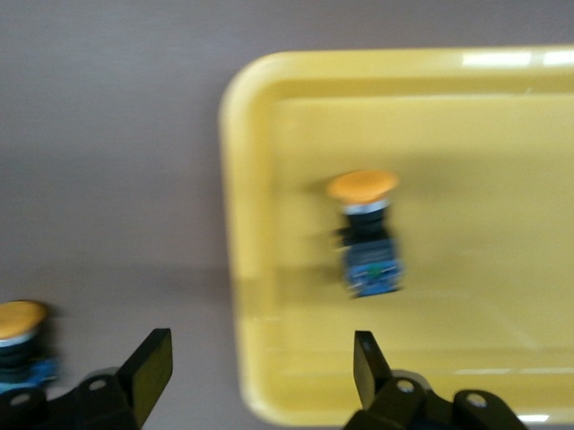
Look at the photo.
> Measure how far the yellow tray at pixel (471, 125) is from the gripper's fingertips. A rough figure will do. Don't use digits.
One hundred eighty-four millimetres.
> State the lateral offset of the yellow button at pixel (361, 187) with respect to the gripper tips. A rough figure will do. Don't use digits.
Right fifty-four millimetres.
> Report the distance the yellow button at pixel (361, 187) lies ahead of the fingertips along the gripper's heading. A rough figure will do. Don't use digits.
Fifty-one millimetres.
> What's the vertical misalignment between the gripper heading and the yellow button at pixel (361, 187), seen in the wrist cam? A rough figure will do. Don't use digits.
Up seventy-one millimetres.
